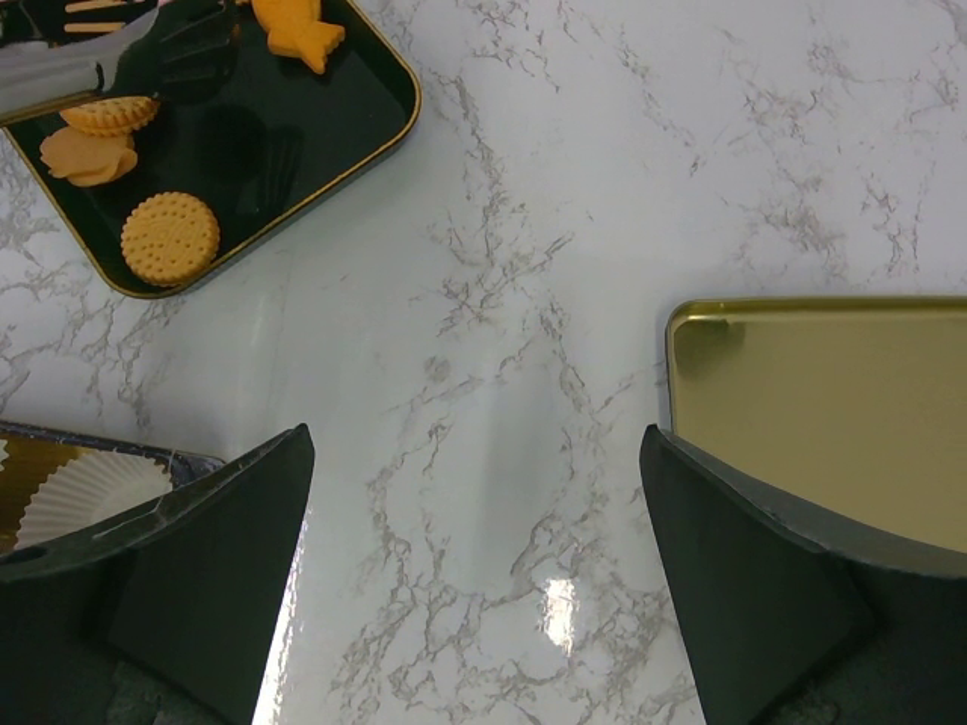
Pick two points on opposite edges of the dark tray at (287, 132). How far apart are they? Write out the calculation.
True size ≈ 18.3 cm
Opposite edges: (67, 224), (393, 51)
Apparent size = sqrt((393 - 67)^2 + (224 - 51)^2) = 369 px
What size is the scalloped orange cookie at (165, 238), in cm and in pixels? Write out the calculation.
True size ≈ 4.8 cm
Opposite edges: (121, 238), (218, 238)
Apparent size = 218 - 121 = 97 px
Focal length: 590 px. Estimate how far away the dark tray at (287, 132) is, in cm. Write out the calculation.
Depth = focal length * true size / apparent size = 590 * 18.3 / 369 = 29.3 cm
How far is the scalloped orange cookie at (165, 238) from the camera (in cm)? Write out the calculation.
Depth = focal length * true size / apparent size = 590 * 4.8 / 97 = 29.2 cm
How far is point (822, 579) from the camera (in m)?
0.071
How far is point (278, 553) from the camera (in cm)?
12.6
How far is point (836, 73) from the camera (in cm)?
32.3
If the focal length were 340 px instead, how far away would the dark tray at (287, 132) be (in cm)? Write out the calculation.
Depth = focal length * true size / apparent size = 340 * 18.3 / 369 = 16.9 cm
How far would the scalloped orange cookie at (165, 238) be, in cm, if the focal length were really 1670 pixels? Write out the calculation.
Depth = focal length * true size / apparent size = 1670 * 4.8 / 97 = 82.6 cm
